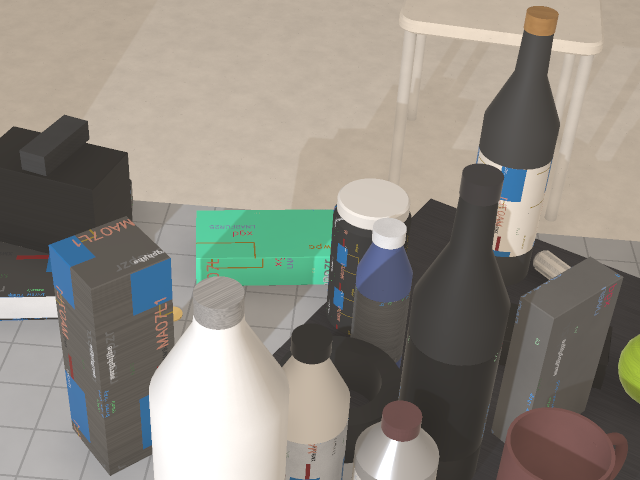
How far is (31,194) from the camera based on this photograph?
1.034 meters

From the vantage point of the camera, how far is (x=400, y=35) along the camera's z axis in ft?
10.554

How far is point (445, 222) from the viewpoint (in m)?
1.211

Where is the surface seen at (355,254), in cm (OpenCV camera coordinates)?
(3.3, 1.4, 97.5)

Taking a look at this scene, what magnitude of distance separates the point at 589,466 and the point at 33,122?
2.136 meters

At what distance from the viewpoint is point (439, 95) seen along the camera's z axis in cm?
291.7

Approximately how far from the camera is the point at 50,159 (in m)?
1.019

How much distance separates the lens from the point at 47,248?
1070mm

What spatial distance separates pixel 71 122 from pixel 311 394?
459 mm

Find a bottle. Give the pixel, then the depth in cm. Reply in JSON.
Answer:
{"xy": [459, 329], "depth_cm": 77.7}

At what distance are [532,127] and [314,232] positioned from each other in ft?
0.854

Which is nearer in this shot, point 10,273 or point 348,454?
point 348,454

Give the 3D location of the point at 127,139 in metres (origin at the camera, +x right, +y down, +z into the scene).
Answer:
(-0.492, -0.257, 2.642)

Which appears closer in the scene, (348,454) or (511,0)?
(348,454)

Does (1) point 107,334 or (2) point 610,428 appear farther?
(2) point 610,428

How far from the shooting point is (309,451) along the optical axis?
0.776m

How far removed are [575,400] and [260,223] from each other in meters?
0.385

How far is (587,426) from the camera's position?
0.828m
